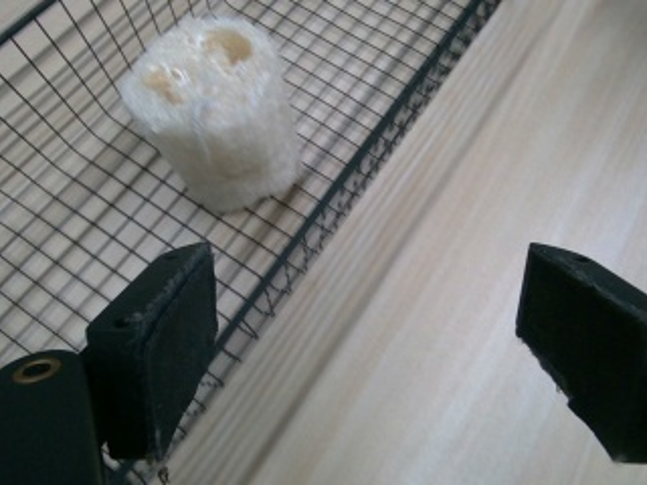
Query: Which one is closer to the lens, the spot at <271, 144> or the spot at <31, 130>, in this image?
Result: the spot at <271, 144>
Query: Which is nearer to us in this shot, the spot at <259, 205> or the spot at <49, 362>?
Result: the spot at <49, 362>
Query: Guess how far the spot at <585, 399> is from the lens. Answer in mm.
Result: 77 mm
Query: For my depth test, please say which of the spot at <403, 283> and the spot at <233, 33> is the farther object.
Result: the spot at <403, 283>
Query: Could you work out the distance between the spot at <585, 399> and the spot at <233, 33>? Answer in mm.
Result: 168 mm
